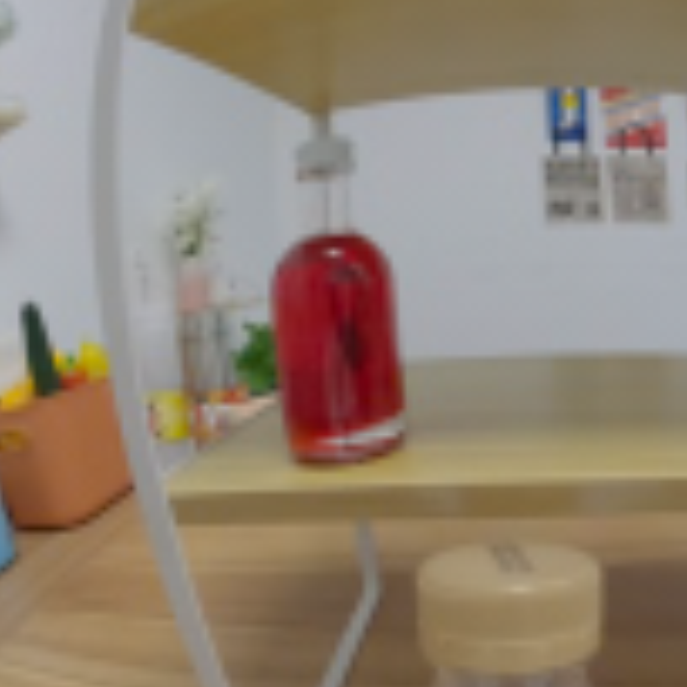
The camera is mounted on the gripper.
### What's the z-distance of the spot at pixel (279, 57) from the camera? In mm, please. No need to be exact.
237 mm

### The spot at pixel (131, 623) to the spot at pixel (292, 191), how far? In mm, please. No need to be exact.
1871 mm

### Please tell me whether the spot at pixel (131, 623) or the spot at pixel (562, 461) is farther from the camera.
the spot at pixel (131, 623)

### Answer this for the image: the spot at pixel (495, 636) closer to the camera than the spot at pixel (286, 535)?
yes

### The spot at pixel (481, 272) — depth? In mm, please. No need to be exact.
1936 mm

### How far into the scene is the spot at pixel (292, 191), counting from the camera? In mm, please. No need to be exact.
2105 mm

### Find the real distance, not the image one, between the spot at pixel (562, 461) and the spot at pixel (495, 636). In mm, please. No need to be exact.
82 mm

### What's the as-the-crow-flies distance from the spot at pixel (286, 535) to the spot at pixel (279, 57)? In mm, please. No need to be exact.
400 mm

